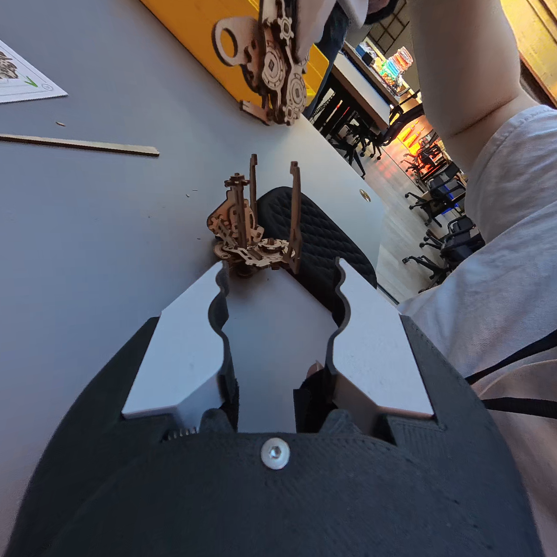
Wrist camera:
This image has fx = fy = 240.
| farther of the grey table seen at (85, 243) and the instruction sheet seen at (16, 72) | the instruction sheet |
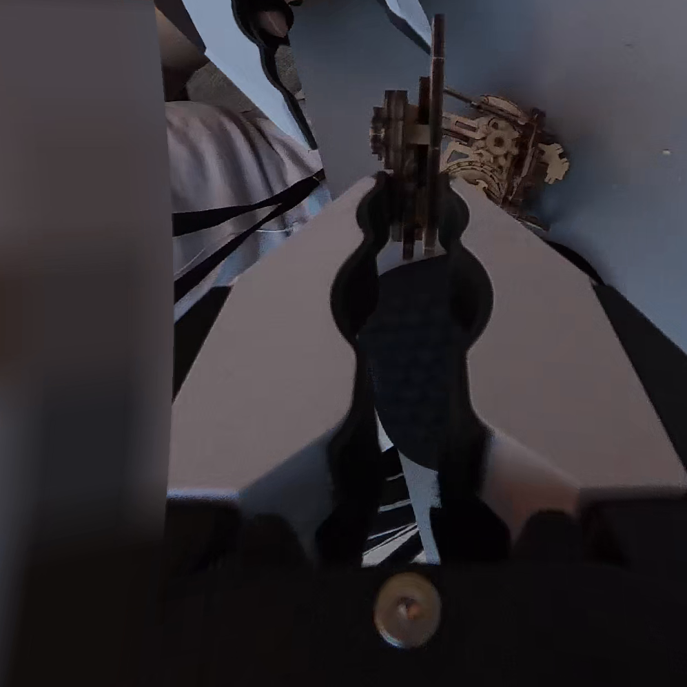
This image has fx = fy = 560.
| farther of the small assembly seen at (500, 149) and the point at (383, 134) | the small assembly seen at (500, 149) |
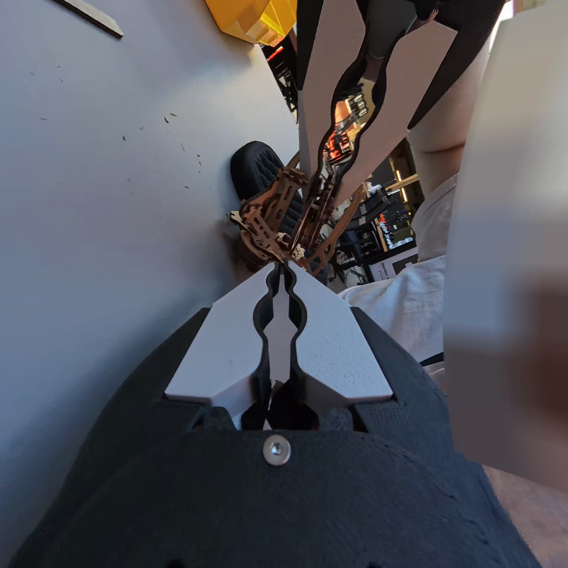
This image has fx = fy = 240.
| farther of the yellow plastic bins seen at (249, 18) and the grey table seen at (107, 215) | the yellow plastic bins |
